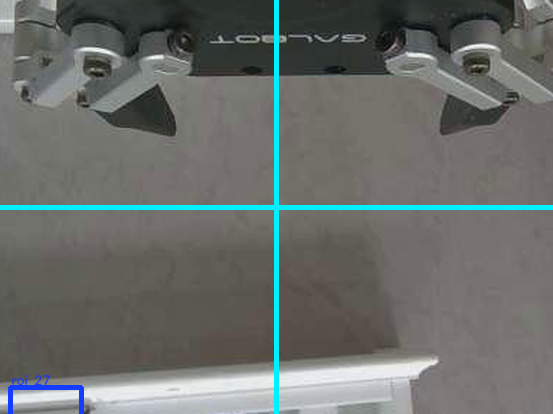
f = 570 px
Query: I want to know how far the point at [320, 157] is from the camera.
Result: Approximately 0.641 m.
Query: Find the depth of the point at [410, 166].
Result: Approximately 0.643 m.
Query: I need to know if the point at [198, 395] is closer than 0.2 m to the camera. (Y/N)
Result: N.
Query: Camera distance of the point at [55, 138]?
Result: Approximately 0.634 m.
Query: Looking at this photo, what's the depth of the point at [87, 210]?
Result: Approximately 0.618 m.
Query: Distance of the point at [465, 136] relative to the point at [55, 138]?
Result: Approximately 0.456 m.
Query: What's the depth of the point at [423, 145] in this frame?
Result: Approximately 0.649 m.
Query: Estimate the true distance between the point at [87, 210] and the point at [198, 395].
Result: Approximately 0.245 m.
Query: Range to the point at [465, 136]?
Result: Approximately 0.655 m.
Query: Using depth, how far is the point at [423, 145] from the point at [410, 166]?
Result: Approximately 0.030 m.
